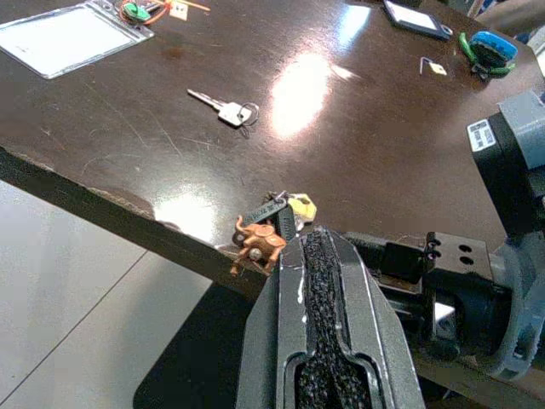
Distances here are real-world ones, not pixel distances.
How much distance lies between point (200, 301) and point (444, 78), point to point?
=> 716 millimeters
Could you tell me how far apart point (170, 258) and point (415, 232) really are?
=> 178 millimeters
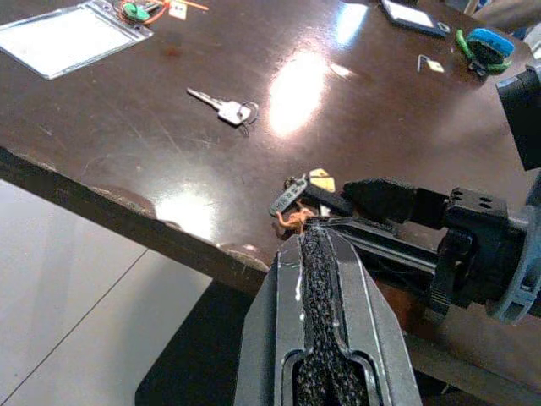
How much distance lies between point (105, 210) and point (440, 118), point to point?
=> 351 millimeters
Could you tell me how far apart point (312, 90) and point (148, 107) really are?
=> 158 millimeters
